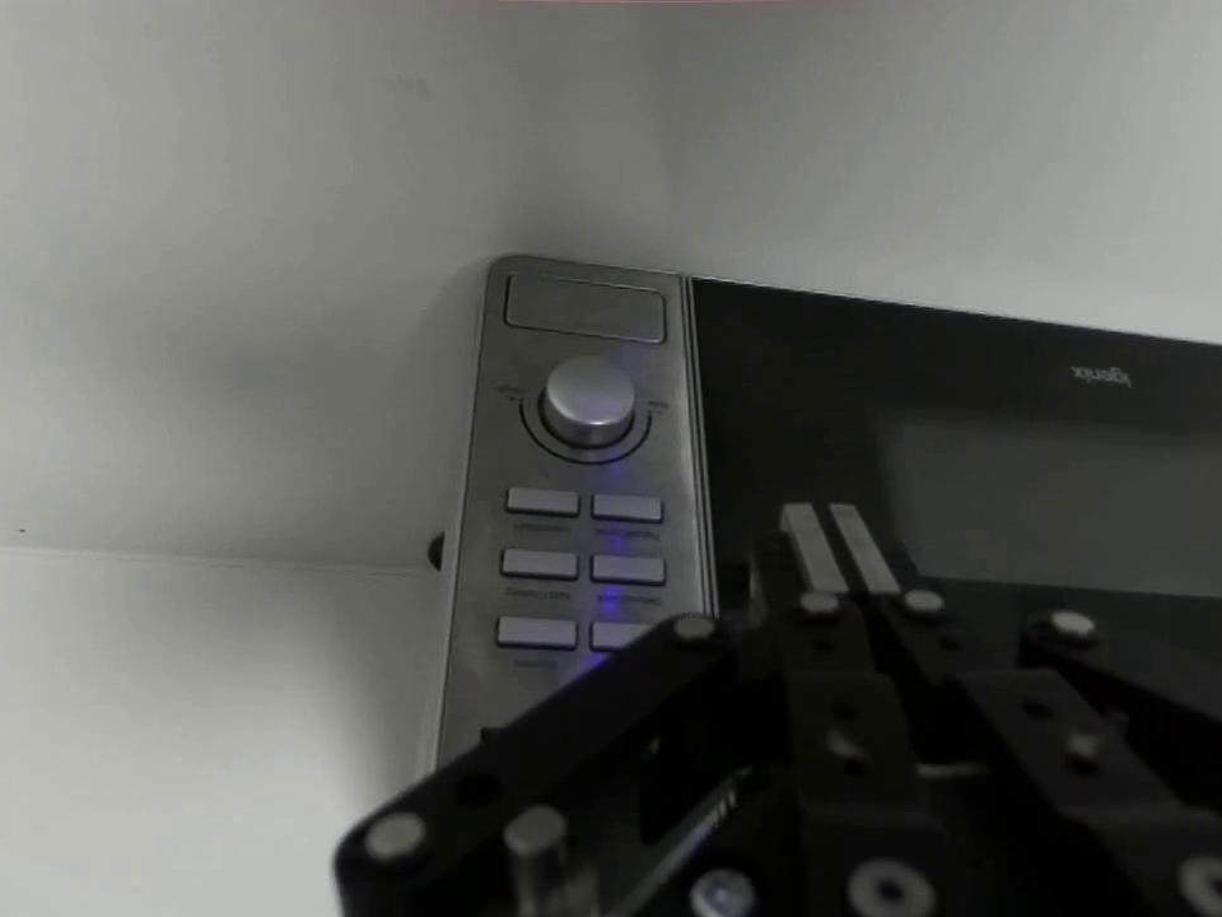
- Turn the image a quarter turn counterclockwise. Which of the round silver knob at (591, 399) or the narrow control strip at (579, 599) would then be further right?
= the narrow control strip
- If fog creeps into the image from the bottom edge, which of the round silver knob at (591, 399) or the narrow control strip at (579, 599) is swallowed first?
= the narrow control strip
